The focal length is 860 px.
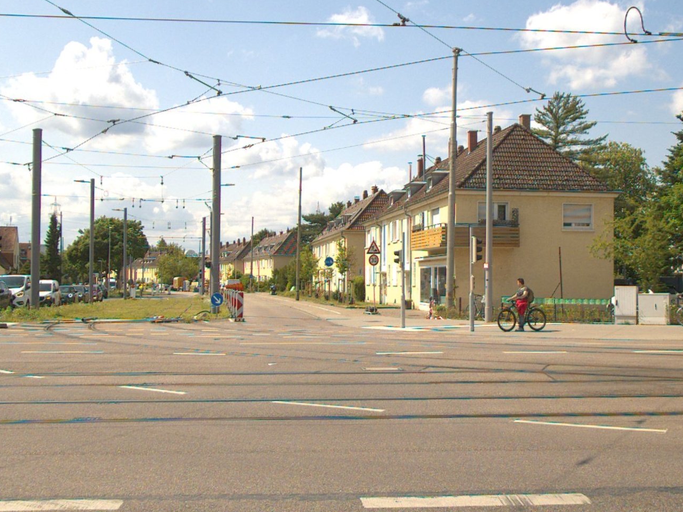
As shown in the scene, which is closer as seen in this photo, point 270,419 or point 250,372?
point 270,419

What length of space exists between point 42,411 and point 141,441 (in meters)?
2.51

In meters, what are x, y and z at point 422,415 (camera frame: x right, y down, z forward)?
(0.88, 1.65, 9.31)

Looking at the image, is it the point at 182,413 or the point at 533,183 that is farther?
the point at 533,183

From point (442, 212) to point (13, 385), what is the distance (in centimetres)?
3738

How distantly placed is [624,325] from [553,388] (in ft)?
69.1

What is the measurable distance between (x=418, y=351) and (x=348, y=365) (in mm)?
3427

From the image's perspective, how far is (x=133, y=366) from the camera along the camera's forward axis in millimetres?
14486

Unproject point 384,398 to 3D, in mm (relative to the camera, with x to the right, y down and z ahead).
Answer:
(540, 1697, 10657)

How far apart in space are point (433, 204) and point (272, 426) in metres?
41.9

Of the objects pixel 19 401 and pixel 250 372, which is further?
pixel 250 372

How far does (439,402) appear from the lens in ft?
34.1

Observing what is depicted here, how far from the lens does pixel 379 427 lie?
8.47 metres

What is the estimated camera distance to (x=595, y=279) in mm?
46081

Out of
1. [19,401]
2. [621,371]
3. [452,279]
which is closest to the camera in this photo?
[19,401]

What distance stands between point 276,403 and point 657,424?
167 inches

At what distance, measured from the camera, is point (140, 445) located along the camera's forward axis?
24.8 feet

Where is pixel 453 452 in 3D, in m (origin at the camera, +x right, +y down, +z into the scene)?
(0.93, 1.56, 7.12)

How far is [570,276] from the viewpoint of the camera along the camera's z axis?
45.9 metres

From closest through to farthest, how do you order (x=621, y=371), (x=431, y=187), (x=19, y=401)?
(x=19, y=401)
(x=621, y=371)
(x=431, y=187)

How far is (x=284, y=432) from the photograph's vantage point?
27.1 feet

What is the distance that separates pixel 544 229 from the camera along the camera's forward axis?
4573 centimetres

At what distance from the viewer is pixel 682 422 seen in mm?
8765
